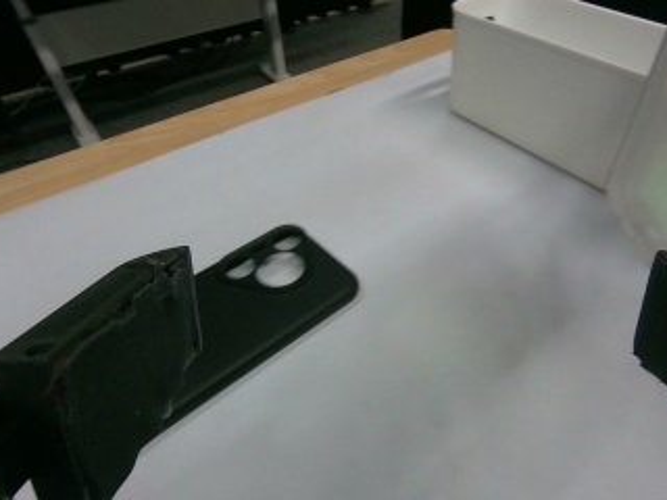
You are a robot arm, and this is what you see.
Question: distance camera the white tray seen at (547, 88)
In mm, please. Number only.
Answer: 324

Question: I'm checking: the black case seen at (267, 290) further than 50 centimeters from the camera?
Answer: no

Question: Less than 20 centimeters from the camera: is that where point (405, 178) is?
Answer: no

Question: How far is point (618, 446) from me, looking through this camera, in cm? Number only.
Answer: 20.2

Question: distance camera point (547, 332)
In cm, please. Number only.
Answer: 24.8

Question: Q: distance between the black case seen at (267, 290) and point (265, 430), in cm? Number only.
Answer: 7.9

